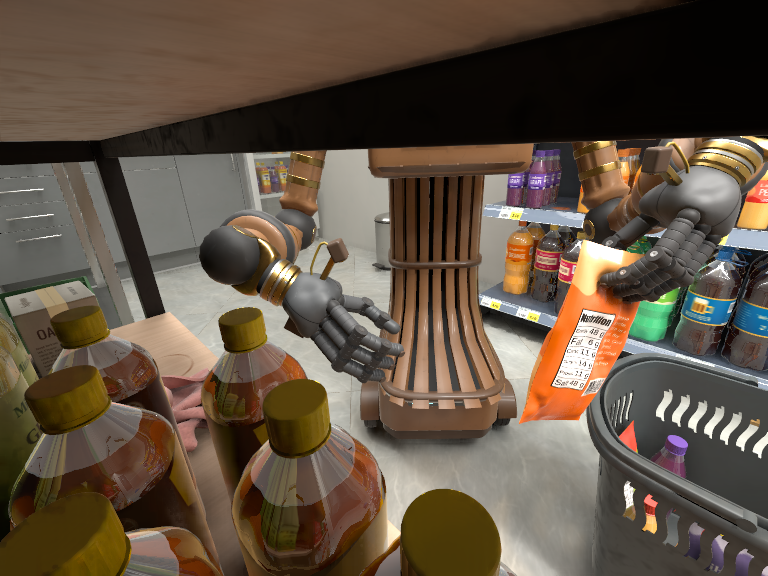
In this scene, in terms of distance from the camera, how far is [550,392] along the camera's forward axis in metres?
0.46

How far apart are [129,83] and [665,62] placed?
8.68 inches

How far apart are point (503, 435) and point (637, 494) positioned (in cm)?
52.8

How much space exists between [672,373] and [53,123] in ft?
3.47

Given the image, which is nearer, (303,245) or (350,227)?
(303,245)

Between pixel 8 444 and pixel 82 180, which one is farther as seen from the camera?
pixel 82 180

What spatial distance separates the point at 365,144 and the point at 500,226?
1970 mm

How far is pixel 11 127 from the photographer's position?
369mm

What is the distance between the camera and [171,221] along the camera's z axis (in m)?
2.52

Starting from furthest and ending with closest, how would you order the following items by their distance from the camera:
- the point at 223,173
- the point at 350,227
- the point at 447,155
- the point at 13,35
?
1. the point at 350,227
2. the point at 223,173
3. the point at 447,155
4. the point at 13,35

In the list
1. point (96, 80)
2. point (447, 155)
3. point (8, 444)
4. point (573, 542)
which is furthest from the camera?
point (573, 542)

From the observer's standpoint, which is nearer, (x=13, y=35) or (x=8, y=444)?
(x=13, y=35)

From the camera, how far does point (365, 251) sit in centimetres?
293.9

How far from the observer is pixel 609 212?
665 mm

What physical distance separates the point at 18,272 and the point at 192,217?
1.01 metres

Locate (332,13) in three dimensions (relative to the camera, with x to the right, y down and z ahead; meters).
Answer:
(-0.014, -0.073, 0.091)

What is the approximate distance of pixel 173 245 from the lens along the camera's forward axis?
8.410 ft

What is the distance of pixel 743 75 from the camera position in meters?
0.09

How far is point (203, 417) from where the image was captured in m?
0.49

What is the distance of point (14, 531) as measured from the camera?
0.367ft

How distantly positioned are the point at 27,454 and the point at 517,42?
501 mm

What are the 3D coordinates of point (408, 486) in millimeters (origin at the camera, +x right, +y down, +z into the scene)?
(64, 516, 895)

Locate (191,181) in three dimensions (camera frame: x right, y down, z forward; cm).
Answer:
(-142.0, -78.6, 254.0)
